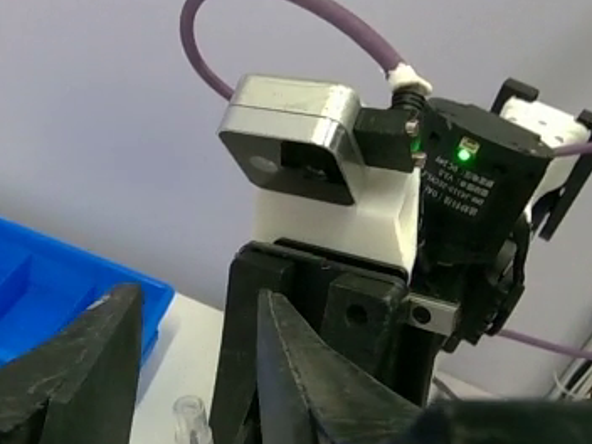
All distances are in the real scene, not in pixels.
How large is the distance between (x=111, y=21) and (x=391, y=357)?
2.238 ft

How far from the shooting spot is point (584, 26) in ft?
2.282

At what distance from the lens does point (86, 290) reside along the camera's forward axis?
2.409 ft

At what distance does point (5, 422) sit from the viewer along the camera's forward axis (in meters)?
0.069

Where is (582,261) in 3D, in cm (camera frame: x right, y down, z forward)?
(33.0, 4.6, 80.2)

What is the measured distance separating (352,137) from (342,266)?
0.148 ft

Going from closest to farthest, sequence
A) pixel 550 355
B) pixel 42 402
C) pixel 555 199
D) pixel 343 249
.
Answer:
1. pixel 42 402
2. pixel 343 249
3. pixel 555 199
4. pixel 550 355

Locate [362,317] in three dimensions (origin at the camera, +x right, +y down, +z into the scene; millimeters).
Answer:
(20, 30, 211)

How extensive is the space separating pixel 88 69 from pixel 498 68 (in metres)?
0.483

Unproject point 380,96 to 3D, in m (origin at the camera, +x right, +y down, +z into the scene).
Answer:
(0.094, -0.141, 0.763)

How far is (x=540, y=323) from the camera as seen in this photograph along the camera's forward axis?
843 millimetres

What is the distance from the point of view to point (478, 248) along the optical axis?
27.9 centimetres

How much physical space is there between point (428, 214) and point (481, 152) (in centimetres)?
3.3

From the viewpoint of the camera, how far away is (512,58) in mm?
720

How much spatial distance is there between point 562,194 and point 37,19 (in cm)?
63.2

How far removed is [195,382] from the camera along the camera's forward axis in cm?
73.1

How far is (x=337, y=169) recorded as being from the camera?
0.672 ft

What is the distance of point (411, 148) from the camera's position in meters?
0.206

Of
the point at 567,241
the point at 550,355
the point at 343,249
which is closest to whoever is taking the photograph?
the point at 343,249

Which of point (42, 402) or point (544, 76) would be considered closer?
point (42, 402)

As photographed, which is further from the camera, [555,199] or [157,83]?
[157,83]

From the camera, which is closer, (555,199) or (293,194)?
(293,194)

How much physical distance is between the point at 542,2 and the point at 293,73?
266mm
